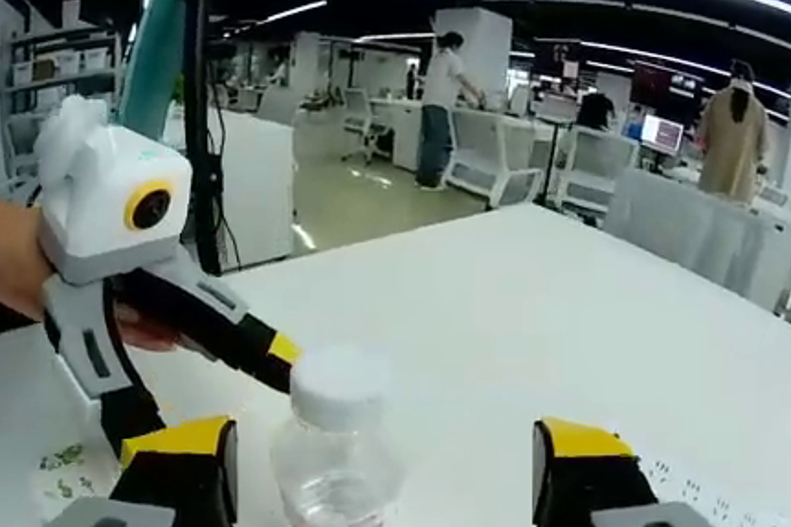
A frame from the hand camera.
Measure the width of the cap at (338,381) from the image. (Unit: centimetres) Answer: Approx. 3.1 cm.
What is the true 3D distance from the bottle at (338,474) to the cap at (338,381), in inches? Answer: Approx. 1.6 in.
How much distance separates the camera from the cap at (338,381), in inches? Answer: Approx. 4.7 in.
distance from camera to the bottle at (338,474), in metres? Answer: Approx. 0.126 m.
